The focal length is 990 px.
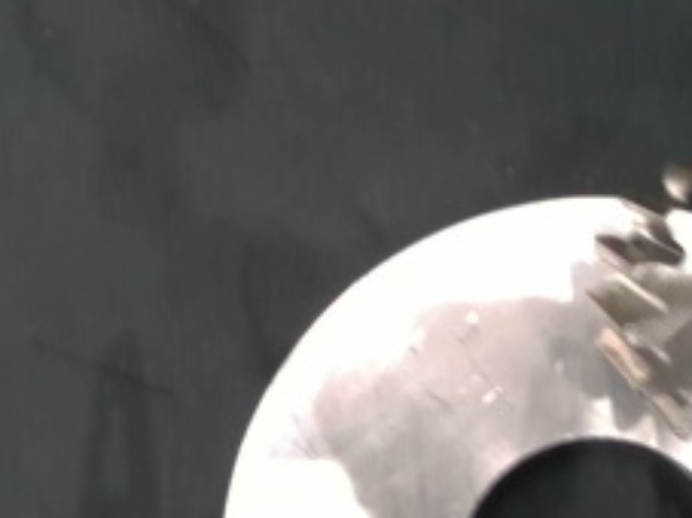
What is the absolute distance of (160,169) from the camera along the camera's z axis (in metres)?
0.195

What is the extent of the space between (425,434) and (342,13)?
0.083m

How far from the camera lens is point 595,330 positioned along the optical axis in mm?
172

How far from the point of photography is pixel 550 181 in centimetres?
19.3

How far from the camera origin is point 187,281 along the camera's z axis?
192 mm

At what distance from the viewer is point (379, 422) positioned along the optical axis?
173mm

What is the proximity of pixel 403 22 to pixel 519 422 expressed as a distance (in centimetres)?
8.0

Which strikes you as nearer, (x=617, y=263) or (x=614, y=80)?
(x=617, y=263)

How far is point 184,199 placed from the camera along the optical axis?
19.4 centimetres

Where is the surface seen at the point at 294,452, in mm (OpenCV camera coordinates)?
(-9, 34, 172)

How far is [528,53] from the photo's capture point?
0.642ft

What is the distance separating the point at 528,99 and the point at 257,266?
61 mm

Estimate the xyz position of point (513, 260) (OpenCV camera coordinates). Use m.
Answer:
(0.029, 0.001, 0.173)

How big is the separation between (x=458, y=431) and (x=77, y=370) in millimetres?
75

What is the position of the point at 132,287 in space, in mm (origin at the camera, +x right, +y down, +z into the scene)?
(-42, 6, 192)

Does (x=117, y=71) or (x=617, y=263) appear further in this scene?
(x=117, y=71)

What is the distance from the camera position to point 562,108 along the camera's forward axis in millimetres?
195

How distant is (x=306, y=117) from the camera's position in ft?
0.640

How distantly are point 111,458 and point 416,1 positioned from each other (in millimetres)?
107

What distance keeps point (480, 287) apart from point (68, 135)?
8.6 cm
